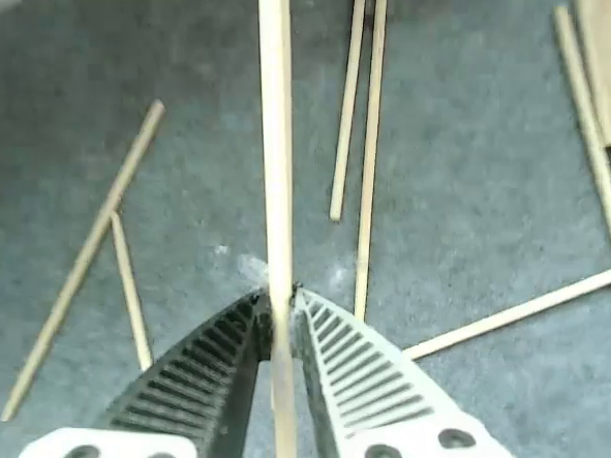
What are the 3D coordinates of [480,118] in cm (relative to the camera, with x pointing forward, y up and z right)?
(27.0, 6.3, 9.9)

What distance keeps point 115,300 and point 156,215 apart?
0.183 ft

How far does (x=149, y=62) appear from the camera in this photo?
295 millimetres

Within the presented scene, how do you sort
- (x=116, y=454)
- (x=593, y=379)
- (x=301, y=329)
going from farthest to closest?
(x=593, y=379), (x=301, y=329), (x=116, y=454)

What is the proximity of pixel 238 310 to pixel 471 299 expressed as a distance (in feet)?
0.56

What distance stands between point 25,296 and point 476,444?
287 mm

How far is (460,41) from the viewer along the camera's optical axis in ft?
0.91

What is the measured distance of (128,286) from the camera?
277mm

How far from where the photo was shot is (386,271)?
0.859 ft

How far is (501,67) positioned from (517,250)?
0.10 metres

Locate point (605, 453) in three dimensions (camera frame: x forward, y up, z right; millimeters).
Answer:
(241, -113, 151)

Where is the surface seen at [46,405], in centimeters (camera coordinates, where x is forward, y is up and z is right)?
(27.2, -10.3, -15.1)

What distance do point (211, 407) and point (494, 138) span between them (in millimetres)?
234

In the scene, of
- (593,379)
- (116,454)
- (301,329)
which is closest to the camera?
(116,454)

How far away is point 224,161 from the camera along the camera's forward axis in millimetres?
287

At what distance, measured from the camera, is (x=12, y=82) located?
300 mm

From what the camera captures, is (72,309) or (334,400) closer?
(334,400)

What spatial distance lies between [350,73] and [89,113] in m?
0.17

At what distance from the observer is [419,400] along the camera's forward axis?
9.1cm

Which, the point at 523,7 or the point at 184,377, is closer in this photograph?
the point at 184,377

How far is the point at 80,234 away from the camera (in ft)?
0.94

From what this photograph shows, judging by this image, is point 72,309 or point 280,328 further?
point 72,309

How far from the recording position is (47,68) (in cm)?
29.9
